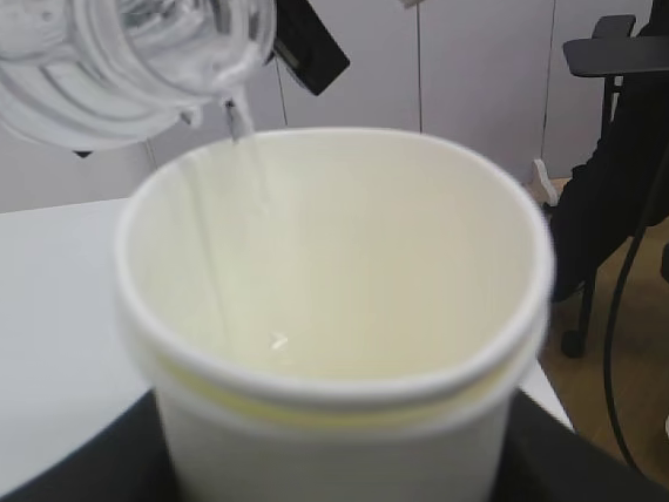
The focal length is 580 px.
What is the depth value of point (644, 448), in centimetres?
115.7 centimetres
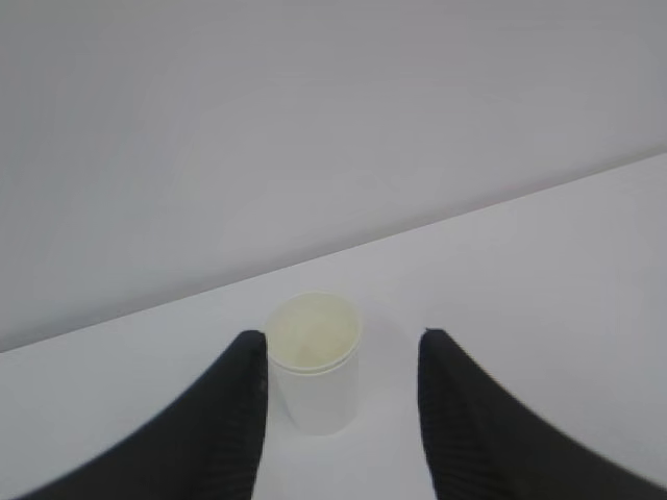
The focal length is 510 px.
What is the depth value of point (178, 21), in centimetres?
38.0 centimetres
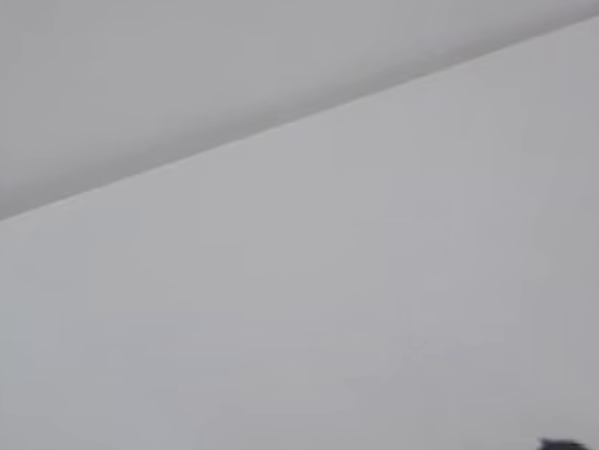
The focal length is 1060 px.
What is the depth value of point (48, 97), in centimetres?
53.0 centimetres
